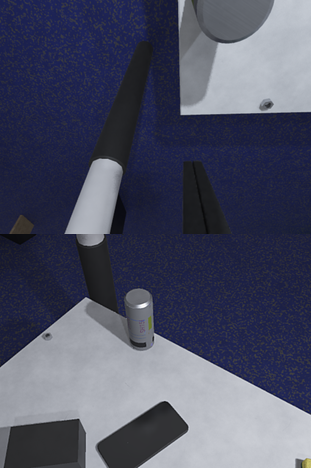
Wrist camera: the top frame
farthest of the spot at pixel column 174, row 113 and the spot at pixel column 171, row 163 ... the spot at pixel column 171, row 163
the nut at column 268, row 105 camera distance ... 0.34 metres
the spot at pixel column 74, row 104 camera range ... 1.31 metres
